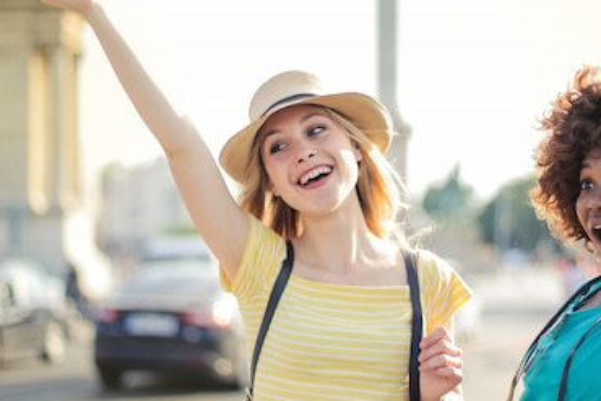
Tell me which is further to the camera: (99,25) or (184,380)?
(184,380)

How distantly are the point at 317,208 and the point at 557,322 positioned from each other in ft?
1.90

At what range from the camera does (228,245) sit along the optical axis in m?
2.60

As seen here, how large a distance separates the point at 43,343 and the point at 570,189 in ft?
47.5

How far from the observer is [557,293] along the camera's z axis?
4218 centimetres

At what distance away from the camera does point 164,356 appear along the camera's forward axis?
1252cm

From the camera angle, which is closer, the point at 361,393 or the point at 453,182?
the point at 361,393

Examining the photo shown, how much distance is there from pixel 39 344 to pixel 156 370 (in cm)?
414

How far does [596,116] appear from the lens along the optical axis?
2378 millimetres

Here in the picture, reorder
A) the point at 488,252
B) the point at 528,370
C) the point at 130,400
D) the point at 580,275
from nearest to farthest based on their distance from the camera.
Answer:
the point at 528,370 → the point at 130,400 → the point at 580,275 → the point at 488,252

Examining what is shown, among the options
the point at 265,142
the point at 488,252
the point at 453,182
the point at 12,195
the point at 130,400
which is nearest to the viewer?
the point at 265,142

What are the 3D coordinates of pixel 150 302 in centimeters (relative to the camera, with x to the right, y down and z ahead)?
(-156, 106, 1280)

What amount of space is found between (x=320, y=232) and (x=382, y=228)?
0.22 metres

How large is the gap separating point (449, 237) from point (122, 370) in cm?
4897

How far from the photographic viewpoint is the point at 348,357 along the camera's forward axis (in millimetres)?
2451

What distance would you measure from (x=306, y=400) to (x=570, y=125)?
0.76 metres

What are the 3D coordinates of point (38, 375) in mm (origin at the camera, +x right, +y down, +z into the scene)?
(-3148, 2106, 14827)

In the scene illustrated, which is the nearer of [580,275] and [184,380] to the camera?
[184,380]

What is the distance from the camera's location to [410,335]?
2.50 m

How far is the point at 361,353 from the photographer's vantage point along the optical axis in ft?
8.05

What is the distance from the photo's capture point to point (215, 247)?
8.59 feet

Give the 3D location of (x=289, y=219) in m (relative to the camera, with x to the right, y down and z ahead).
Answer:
(-0.02, 0.04, 2.81)

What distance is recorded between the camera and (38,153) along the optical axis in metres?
34.5
